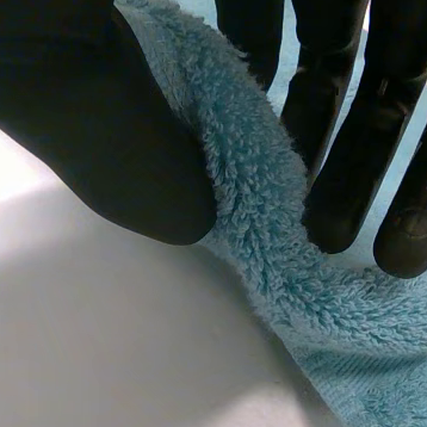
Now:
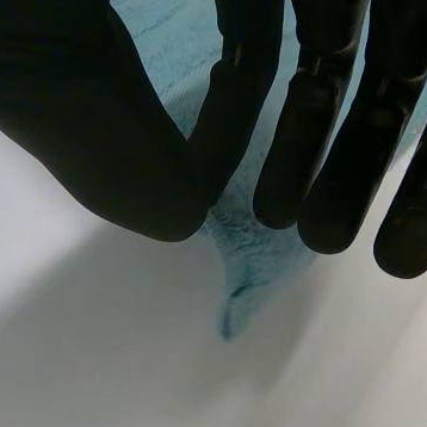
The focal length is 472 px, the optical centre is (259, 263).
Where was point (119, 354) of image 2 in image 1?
out of view
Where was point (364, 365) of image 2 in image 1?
out of view
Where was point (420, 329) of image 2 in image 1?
out of view
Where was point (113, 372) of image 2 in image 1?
out of view
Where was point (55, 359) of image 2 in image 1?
out of view
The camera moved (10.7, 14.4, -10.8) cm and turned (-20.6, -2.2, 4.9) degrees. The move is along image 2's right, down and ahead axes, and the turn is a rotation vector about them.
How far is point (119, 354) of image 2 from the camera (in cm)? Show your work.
Match in image 1: out of view, so can't triangulate
Depth by eye ≈ 20.6 cm
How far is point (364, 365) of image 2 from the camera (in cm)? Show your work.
Match in image 1: out of view, so can't triangulate
Depth by eye ≈ 26.1 cm
